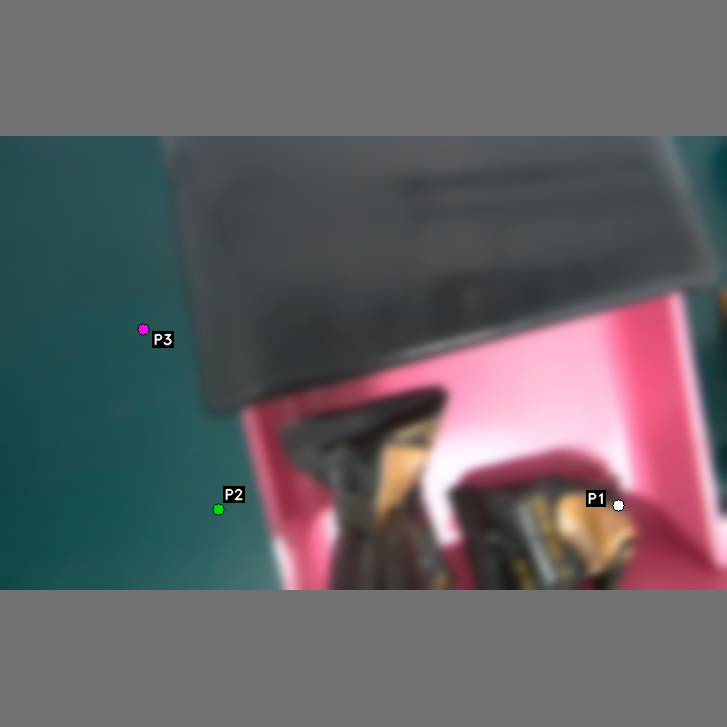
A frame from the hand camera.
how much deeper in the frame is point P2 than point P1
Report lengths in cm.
11.6 centimeters
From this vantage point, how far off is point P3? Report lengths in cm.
27.5 centimeters
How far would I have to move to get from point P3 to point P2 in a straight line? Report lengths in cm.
15.4 centimeters
